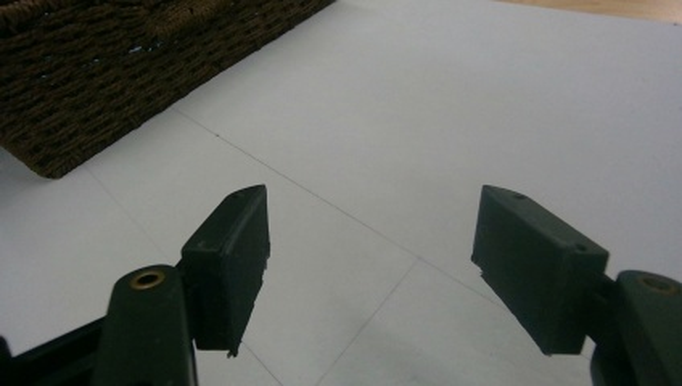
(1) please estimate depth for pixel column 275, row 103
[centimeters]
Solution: 31.2
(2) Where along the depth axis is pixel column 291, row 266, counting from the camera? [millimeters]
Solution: 201
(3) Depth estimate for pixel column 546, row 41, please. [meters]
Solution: 0.301
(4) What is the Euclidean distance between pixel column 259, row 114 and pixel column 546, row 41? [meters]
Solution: 0.257
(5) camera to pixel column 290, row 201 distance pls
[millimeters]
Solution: 234
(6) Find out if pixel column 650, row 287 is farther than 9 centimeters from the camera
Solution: nope
